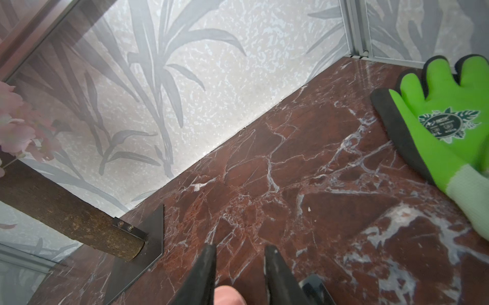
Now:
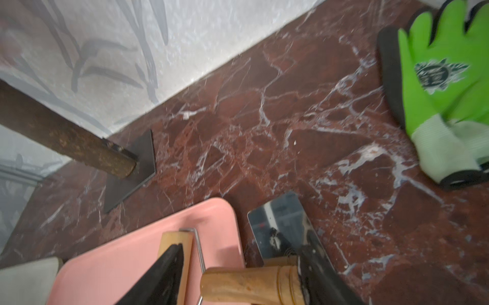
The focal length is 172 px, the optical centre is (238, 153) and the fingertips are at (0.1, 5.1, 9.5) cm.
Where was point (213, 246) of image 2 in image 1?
out of view
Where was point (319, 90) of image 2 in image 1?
[324, 151]
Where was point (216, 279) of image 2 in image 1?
out of view
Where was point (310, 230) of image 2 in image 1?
out of view
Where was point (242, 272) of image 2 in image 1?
out of view
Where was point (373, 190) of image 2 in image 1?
[424, 269]
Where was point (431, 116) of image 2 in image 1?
[460, 167]
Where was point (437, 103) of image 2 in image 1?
[461, 152]
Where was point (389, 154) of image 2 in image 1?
[426, 216]
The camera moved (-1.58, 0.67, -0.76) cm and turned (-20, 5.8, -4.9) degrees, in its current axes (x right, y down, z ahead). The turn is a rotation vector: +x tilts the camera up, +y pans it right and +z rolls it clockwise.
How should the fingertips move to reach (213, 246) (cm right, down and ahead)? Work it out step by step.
In image 1: out of view, so can't triangulate
Depth by eye: about 22.5 cm
Right of the camera: about -3.3 cm
Down from the camera: about 11.3 cm
From the fingertips = (right, down, depth) - fingertips = (-3.3, 11.3, 22.5) - (0.1, 5.1, 9.5) = (-3.4, 6.2, 13.0) cm
Between the fingers? no
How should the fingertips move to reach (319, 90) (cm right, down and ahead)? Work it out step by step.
In image 1: (324, 151)
Lens distortion: small
Without the rotation = (324, 151) rotated by (20, -5.8, 4.9) degrees = (310, 97)
Parallax in x = 310 - 319 = -9 px, too small to triangulate
Depth by eye: about 26.5 cm
Right of the camera: about 12.4 cm
Down from the camera: about -9.2 cm
From the fingertips = (right, down, depth) - fingertips = (12.4, -9.2, 26.5) - (0.1, 5.1, 9.5) = (12.3, -14.3, 17.0) cm
Between the fingers? no
